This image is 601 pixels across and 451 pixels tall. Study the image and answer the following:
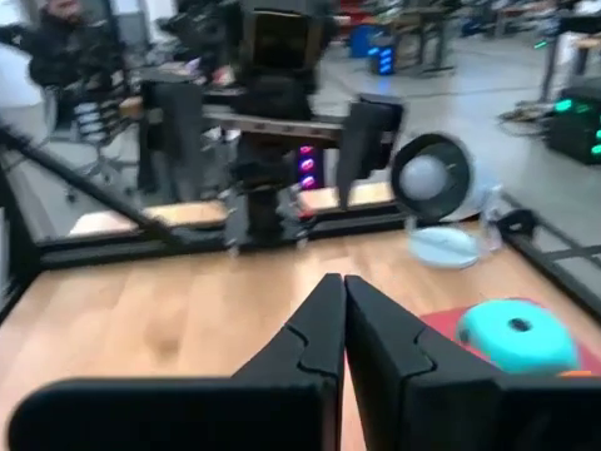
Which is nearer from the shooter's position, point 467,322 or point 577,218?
point 467,322

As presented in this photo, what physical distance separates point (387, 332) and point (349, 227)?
0.60 meters

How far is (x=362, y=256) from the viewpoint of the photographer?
2.022 ft

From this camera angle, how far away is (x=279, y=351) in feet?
0.21

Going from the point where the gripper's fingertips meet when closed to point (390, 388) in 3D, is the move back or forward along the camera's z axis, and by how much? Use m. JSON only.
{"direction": "back", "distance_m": 0.043}

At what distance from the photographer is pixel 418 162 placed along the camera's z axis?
0.53m

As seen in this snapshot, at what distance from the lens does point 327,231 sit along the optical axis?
2.176ft

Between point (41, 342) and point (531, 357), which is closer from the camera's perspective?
point (531, 357)

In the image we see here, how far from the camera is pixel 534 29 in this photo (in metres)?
5.49

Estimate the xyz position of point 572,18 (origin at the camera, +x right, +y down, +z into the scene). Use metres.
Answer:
(2.268, -1.724, 3.291)

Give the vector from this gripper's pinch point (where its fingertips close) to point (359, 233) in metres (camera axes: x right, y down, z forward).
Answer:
(0.086, -0.004, 0.565)

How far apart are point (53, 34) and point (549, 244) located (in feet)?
8.56

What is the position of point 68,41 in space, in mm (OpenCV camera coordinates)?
(-1021, -806, 1785)

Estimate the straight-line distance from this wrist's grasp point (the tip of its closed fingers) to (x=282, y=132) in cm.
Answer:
20.7

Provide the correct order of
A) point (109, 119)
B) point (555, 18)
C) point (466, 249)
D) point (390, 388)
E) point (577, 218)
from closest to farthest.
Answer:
point (390, 388) < point (466, 249) < point (109, 119) < point (577, 218) < point (555, 18)

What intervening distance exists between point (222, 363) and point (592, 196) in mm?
2975

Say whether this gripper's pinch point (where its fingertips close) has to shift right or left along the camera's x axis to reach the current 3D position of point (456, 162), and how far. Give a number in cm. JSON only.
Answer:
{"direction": "right", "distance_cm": 18.4}

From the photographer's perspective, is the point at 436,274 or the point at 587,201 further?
the point at 587,201

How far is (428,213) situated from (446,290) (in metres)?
0.10

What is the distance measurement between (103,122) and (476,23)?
5.51 metres

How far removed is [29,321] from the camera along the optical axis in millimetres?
527

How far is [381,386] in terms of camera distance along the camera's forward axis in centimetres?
7.1

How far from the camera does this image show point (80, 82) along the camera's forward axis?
1798 mm

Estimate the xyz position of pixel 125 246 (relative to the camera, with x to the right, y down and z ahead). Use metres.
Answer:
(-0.275, 0.033, 0.643)

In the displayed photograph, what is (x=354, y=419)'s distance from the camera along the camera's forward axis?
14.84 inches

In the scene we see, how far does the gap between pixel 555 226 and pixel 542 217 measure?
0.11m

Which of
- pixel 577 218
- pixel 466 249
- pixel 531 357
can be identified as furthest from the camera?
pixel 577 218
